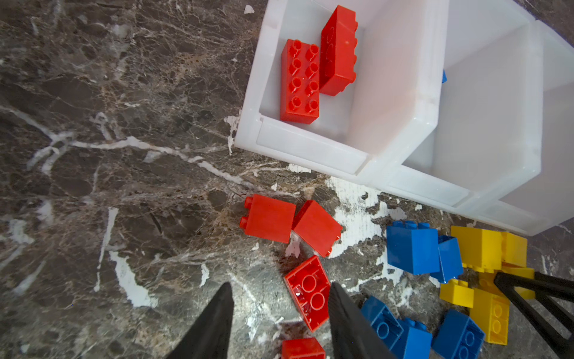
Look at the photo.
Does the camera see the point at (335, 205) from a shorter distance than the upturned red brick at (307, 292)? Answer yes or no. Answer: no
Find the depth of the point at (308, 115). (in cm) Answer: approximately 18.0 centimetres
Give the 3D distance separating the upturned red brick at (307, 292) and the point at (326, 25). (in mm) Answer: approximately 236 millimetres
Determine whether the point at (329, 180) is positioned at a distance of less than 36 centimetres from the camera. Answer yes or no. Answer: yes
